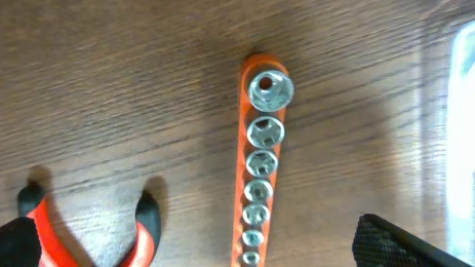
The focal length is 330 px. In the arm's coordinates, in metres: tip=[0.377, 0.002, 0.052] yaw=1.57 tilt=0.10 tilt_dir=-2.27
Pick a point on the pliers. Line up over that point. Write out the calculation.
Pliers: pixel (57, 263)
Spot straight below the gripper: (208, 139)
Gap right in the image ≈ -0.080 m
Gap up in the image ≈ -0.076 m
Image right, in the arm's axes = (cos(yaw), sin(yaw)) = (cos(1.57), sin(1.57)) = (0.001, 1.000)
Image up, in the arm's axes = (-sin(yaw), cos(yaw)) = (-1.000, 0.001)
Move = gap right × image right + gap up × image up = -0.080 × (0.001, 1.000) + (-0.076) × (-1.000, 0.001) = (0.076, -0.080) m
Target = tip + move = (0.377, 0.002) + (0.076, -0.080) = (0.453, -0.078) m
Distance to move = √(0.076² + (-0.080)²) = 0.110 m
Already lined up (within 0.02 m)? 0.110 ≥ 0.02, so no
